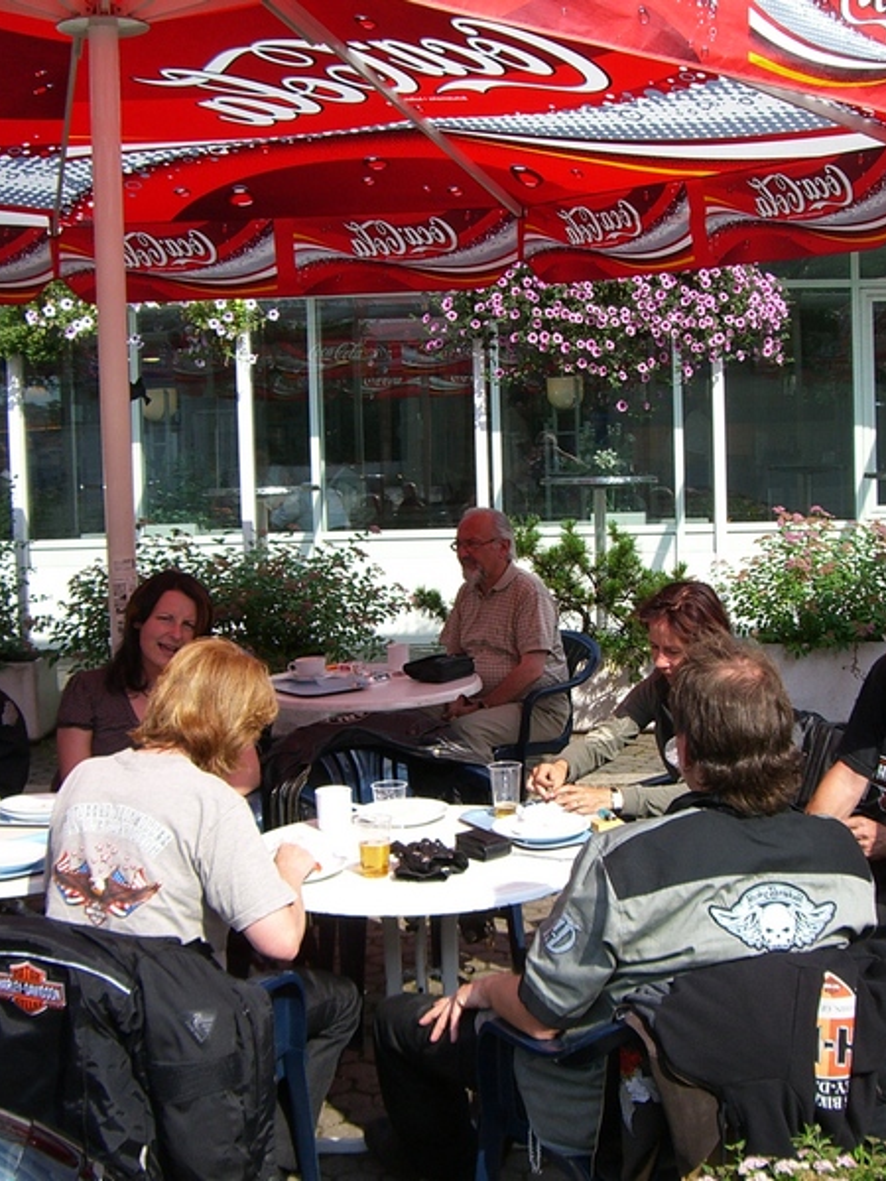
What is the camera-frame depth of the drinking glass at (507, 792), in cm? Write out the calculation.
Edges: (505, 760), (505, 816)
Real span parallel to the image plane ≈ 12.8 cm
Span in pixels = 816 - 760 = 56 px
Focal length ≈ 1730 px
Depth = focal length × real span / span in pixels = 1730 × 12.8 / 56 = 395.4 cm
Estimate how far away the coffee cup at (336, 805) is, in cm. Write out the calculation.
Edges: (333, 784), (333, 832)
Real span parallel to the image plane ≈ 10.6 cm
Span in pixels = 832 - 784 = 48 px
Depth = focal length × real span / span in pixels = 1730 × 10.6 / 48 = 382.0 cm
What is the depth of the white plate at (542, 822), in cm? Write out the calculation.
Edges: (495, 830), (590, 819)
Real span parallel to the image plane ≈ 21.0 cm
Span in pixels = √((590 - 495)² + (830 - 819)²) = 96 px
Depth = focal length × real span / span in pixels = 1730 × 21.0 / 96 = 378.4 cm
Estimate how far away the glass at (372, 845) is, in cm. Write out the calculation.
Edges: (374, 814), (376, 878)
Real span parallel to the image plane ≈ 12.9 cm
Span in pixels = √((376 - 374)² + (878 - 814)²) = 64 px
Depth = focal length × real span / span in pixels = 1730 × 12.9 / 64 = 348.7 cm
